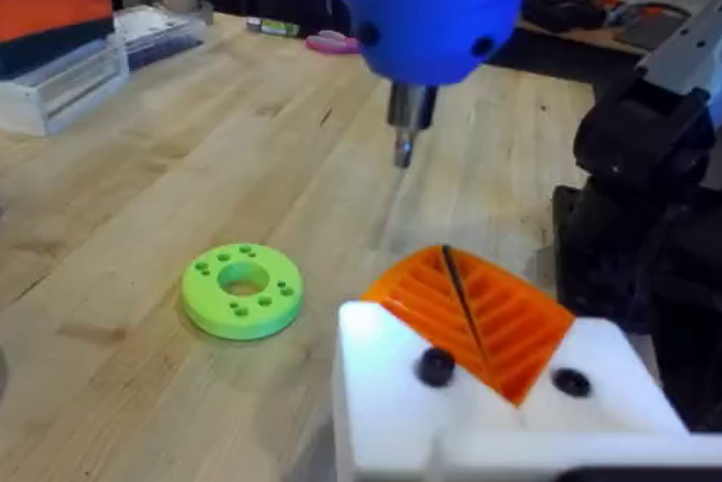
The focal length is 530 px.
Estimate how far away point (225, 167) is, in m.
0.552
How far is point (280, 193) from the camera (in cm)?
52.1
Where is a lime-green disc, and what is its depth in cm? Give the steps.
Location: (241, 280)
Opposite edges: (181, 291), (302, 291)
Size in the image = 302 - 181 = 121 px
Physical size ≈ 8.5 cm
Distance from the camera = focal length × physical size / size in the image = 530 × 8.5 / 121 = 37.2 cm
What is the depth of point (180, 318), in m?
0.378
